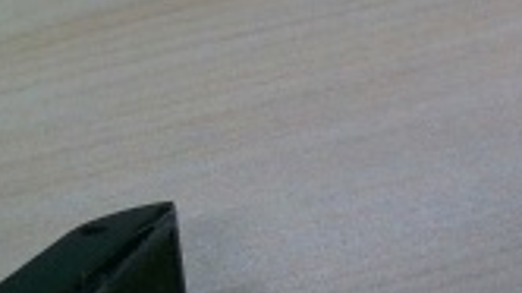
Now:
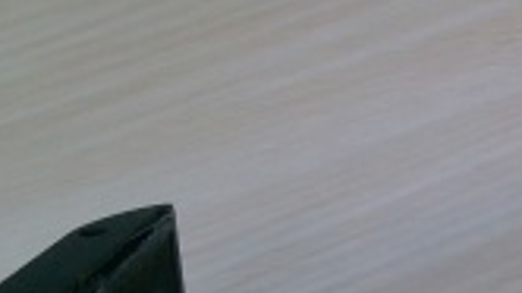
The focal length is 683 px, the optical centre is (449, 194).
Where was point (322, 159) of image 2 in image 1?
out of view
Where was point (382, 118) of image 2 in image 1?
out of view
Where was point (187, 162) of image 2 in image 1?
out of view
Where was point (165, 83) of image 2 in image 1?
out of view
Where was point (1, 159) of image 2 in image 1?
out of view
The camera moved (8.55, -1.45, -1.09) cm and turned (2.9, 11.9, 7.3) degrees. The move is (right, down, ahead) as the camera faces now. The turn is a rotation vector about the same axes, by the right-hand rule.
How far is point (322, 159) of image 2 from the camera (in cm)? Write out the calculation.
Same point in image 1: out of view, so can't triangulate
Depth ≈ 14.3 cm
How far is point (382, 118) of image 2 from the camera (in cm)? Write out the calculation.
Same point in image 1: out of view, so can't triangulate
Depth ≈ 15.0 cm
